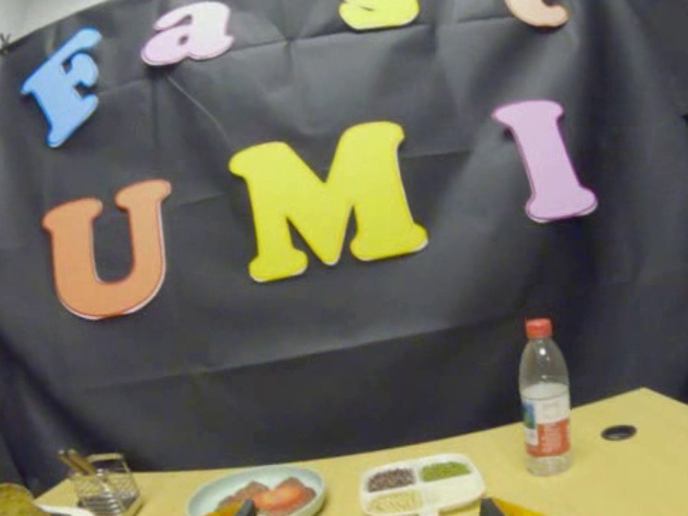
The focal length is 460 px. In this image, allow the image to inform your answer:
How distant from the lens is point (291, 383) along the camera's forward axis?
85.1 cm

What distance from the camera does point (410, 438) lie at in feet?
2.73

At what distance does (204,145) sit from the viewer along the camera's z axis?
3.047 ft

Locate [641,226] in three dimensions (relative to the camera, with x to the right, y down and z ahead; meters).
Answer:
(0.659, -0.100, 0.864)

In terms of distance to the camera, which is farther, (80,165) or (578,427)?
(80,165)

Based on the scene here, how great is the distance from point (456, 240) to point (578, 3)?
33.54 inches

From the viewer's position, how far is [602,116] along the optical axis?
2.960 feet

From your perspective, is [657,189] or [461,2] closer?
[657,189]

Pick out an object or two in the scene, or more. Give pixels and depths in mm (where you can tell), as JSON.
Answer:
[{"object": "clear red-capped bottle", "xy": [545, 399]}, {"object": "white divided tray", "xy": [422, 486], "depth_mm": 514}]

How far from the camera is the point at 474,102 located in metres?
0.93

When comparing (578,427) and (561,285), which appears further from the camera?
(561,285)

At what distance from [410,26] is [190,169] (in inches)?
24.96

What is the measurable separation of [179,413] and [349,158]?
0.69 metres

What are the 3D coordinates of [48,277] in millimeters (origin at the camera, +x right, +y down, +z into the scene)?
(-667, 29, 873)

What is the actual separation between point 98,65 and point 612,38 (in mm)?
1299

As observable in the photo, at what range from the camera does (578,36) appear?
0.90m

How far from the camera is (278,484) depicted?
599mm

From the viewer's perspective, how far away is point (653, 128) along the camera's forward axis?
86.1 centimetres
